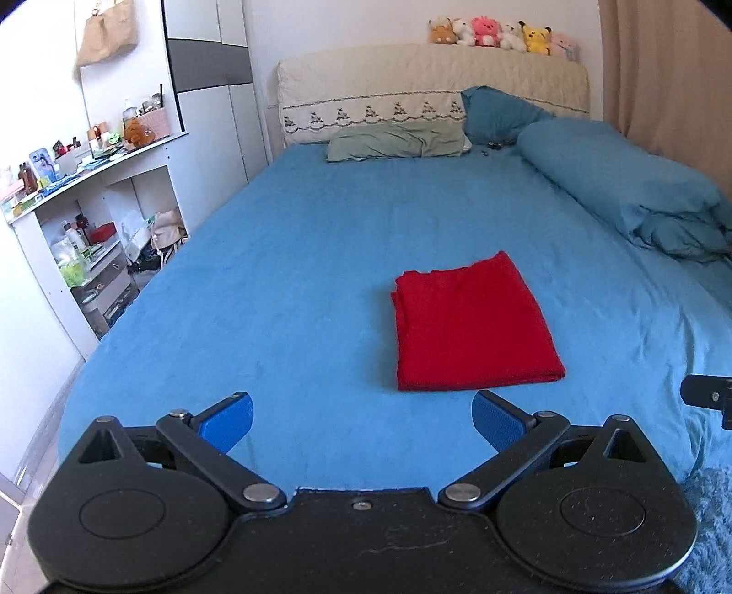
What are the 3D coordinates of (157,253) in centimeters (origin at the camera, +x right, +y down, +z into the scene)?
(-79.7, -24.7, 111.9)

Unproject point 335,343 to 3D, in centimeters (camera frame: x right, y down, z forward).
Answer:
(-3.9, 3.5, 45.5)

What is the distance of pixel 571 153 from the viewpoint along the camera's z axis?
0.829 metres

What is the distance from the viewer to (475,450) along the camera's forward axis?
0.939 ft

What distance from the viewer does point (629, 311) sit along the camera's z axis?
0.430 meters

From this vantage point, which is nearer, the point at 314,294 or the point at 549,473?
the point at 549,473

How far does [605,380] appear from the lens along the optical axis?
325 mm

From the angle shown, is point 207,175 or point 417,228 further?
point 207,175

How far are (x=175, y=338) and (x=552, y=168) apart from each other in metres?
1.176

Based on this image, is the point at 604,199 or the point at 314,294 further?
the point at 604,199

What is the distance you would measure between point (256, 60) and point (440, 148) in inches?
52.42

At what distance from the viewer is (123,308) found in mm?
1107

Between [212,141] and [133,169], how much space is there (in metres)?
0.429

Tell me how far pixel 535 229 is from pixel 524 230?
0.028 metres

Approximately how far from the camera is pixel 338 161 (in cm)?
137.7

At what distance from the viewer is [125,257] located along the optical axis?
3.655 ft

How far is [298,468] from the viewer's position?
296mm

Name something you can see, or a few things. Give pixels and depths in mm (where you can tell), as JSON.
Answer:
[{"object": "grey-and-white wardrobe", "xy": [208, 82], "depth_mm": 1148}, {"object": "teal pillow", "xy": [497, 114], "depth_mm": 1370}, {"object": "bed", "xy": [283, 283], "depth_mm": 606}, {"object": "green pillow", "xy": [395, 144], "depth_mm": 1339}, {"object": "tan bag", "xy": [107, 34]}]
